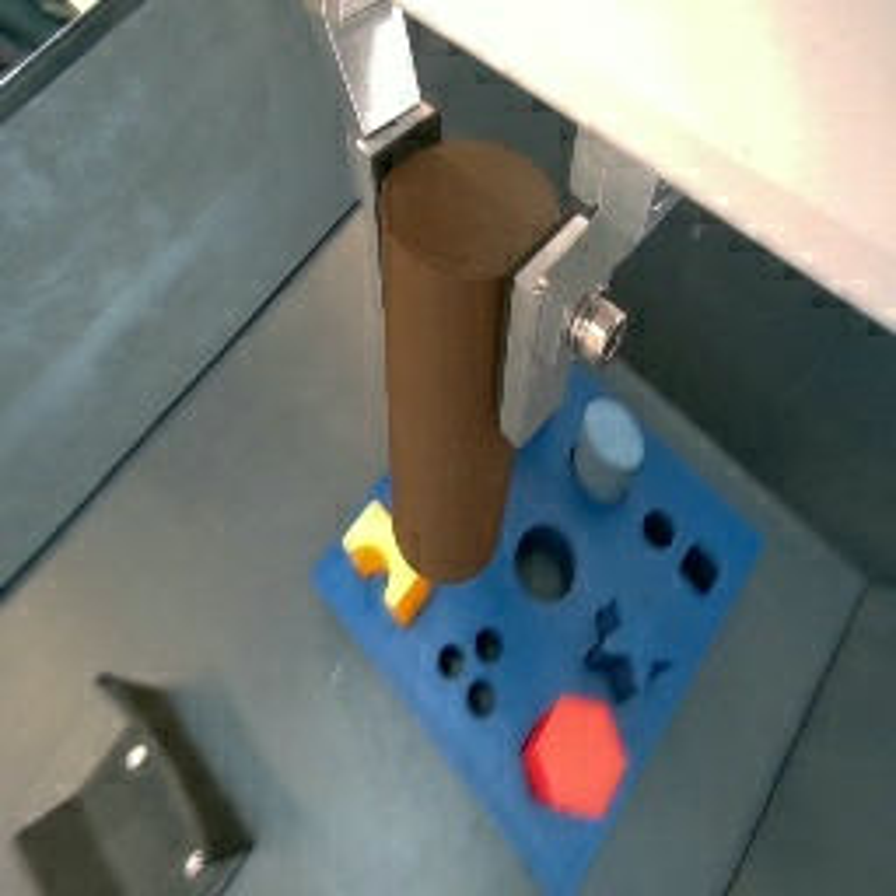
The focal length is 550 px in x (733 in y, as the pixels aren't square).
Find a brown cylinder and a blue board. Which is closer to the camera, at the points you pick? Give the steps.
Brown cylinder: at (460, 218), depth ~ 11.6 cm
Blue board: at (659, 572), depth ~ 37.6 cm
Compare the depths: 11.6 < 37.6
Answer: brown cylinder
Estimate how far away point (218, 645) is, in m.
0.44
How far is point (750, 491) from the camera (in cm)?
43.9
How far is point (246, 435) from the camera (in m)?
0.49
